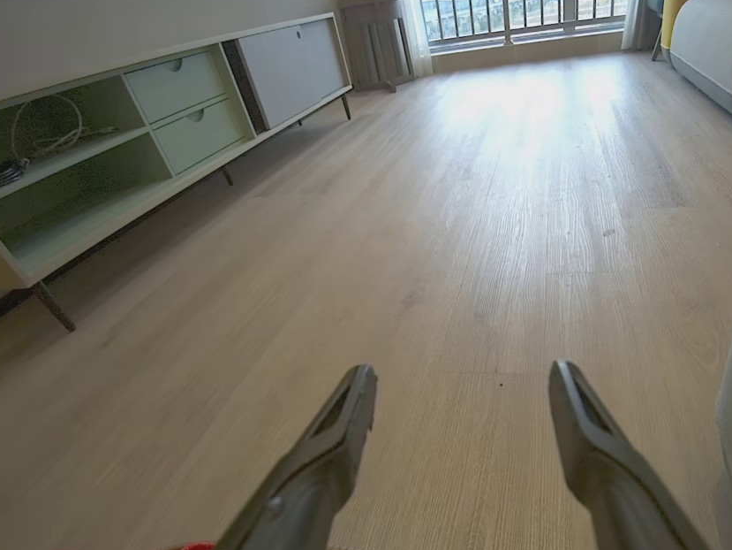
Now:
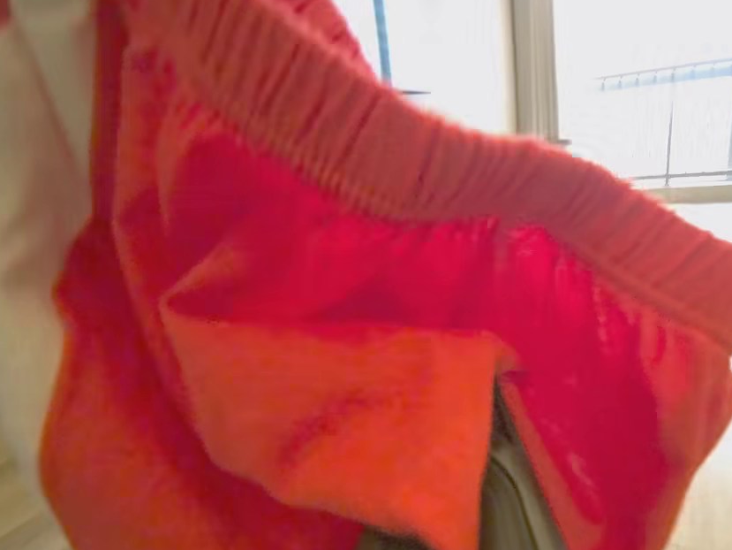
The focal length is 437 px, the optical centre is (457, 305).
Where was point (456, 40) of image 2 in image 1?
out of view
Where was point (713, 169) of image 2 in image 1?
[552, 21]
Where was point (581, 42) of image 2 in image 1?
out of view
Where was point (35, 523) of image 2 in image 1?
out of view
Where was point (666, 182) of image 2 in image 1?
[507, 39]
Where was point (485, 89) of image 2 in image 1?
out of view
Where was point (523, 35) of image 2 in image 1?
out of view
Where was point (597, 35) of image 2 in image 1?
out of view
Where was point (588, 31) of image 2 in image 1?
out of view
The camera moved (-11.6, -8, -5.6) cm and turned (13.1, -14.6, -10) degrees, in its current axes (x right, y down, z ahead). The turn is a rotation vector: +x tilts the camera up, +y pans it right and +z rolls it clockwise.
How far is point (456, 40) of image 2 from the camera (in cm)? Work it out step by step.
Match in image 1: out of view, so can't triangulate
Depth: about 275.6 cm
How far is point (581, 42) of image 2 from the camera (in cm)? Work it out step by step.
Match in image 1: out of view, so can't triangulate
Depth: about 323.9 cm
